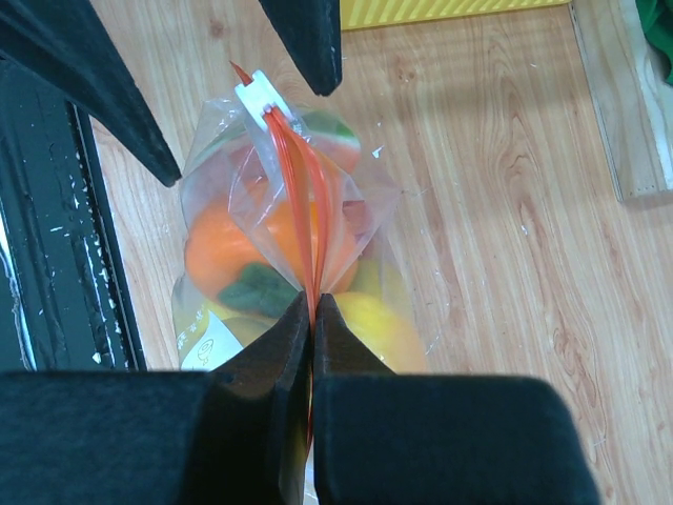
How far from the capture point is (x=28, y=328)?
0.997 feet

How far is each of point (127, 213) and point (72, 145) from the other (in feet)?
0.225

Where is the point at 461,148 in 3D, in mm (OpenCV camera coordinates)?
(119, -94, 379)

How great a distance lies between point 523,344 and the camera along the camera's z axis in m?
0.376

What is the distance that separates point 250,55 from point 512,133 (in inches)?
9.96

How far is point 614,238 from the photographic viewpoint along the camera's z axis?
0.402m

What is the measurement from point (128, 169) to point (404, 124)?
0.782 ft

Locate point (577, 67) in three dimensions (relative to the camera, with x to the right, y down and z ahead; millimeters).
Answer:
(246, -183, 407)

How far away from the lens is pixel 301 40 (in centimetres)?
13.5

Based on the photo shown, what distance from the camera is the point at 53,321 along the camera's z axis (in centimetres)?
30.8

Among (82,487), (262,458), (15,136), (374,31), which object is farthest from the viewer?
(374,31)

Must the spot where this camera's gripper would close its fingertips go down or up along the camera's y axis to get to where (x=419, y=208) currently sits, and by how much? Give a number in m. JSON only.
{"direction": "up", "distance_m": 0.056}

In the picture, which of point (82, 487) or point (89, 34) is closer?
point (82, 487)

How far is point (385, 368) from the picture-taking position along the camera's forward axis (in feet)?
0.261

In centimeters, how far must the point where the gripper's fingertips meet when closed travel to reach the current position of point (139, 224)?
23.4

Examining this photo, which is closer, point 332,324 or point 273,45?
point 332,324

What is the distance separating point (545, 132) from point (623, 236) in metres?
0.131

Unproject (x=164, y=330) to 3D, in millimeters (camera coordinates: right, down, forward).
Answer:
(-134, 64, 322)

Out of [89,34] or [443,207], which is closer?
[89,34]

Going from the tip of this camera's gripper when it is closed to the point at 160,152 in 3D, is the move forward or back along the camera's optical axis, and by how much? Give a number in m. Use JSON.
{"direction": "back", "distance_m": 0.037}

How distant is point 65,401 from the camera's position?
0.104 ft

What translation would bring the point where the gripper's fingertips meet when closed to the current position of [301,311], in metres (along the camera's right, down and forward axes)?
(-0.003, -0.001, -0.028)

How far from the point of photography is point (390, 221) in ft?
1.180

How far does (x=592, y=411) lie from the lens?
1.258ft

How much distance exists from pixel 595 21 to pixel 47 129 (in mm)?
492

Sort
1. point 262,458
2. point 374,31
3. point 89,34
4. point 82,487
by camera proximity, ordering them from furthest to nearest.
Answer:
point 374,31
point 89,34
point 262,458
point 82,487

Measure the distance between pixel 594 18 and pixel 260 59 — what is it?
317 mm
